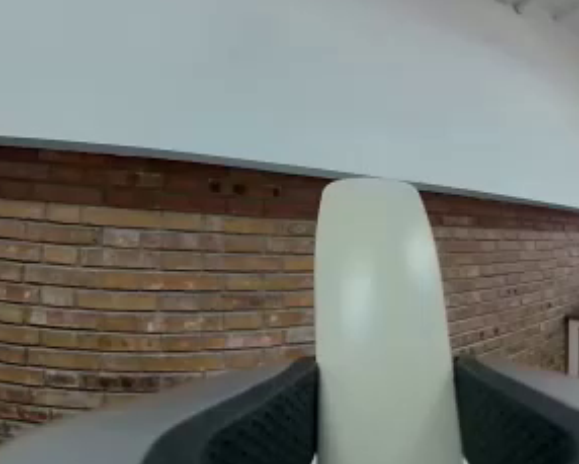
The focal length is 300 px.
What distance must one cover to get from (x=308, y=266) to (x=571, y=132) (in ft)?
6.395

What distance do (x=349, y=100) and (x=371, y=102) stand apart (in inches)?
3.49

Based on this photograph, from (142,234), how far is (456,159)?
114.7 centimetres

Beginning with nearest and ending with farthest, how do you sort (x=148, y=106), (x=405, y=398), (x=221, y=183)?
(x=405, y=398) < (x=148, y=106) < (x=221, y=183)

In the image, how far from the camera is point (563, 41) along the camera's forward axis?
1533 millimetres

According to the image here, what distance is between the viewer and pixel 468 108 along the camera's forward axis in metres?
1.119

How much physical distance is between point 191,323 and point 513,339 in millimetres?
1442

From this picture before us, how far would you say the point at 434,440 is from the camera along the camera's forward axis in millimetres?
91

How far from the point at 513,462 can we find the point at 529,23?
2.535 m

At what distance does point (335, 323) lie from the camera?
0.114m

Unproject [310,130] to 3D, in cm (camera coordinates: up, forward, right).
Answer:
(31.3, 92.6, 5.7)

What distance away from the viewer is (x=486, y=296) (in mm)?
1210

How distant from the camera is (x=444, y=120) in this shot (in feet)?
3.520

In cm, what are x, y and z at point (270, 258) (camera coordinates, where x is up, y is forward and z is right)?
(-8.5, 101.6, -6.3)

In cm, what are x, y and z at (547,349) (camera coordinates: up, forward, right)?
(-72.7, 128.7, 141.3)

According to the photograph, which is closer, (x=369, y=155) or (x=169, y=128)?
(x=169, y=128)

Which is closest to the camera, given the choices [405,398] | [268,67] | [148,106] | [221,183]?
[405,398]

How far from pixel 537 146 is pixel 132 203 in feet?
6.066

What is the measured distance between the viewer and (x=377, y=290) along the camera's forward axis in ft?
0.365

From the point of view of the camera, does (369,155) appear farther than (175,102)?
Yes

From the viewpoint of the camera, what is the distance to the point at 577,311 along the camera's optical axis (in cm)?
135.1

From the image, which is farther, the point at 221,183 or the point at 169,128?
the point at 221,183

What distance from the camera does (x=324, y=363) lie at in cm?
11.3
